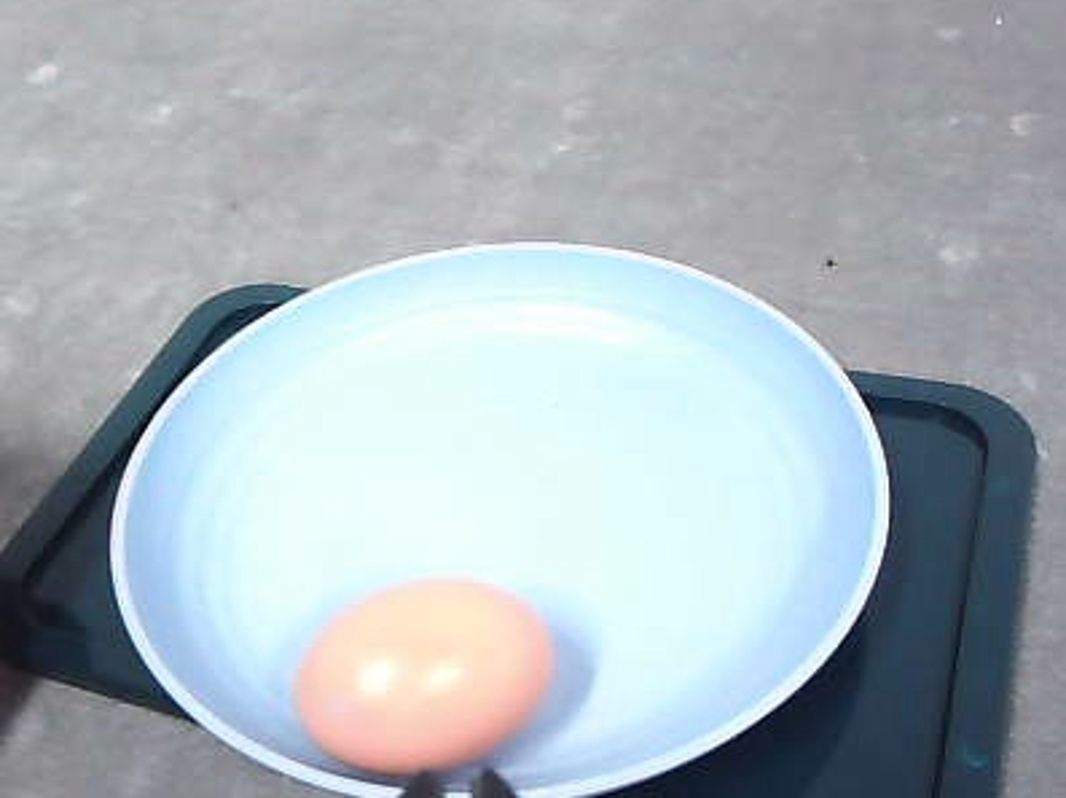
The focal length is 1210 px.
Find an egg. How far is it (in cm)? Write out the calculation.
Location: (425, 673)
Opposite edges: (297, 687), (551, 664)
Apparent size = √((551 - 297)² + (687 - 664)²) = 255 px
True size ≈ 5.7 cm
Distance from the camera = focal length × true size / apparent size = 1210 × 5.7 / 255 = 27.0 cm
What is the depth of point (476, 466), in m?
0.352
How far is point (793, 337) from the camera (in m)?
0.335
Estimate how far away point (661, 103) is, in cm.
49.1
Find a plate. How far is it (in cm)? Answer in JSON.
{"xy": [594, 431], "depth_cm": 35.3}
